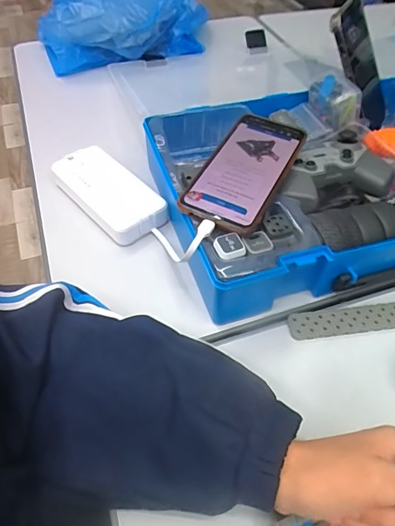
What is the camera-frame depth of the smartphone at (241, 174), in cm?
38.5
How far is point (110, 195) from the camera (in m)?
0.435
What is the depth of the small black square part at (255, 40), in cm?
70.4
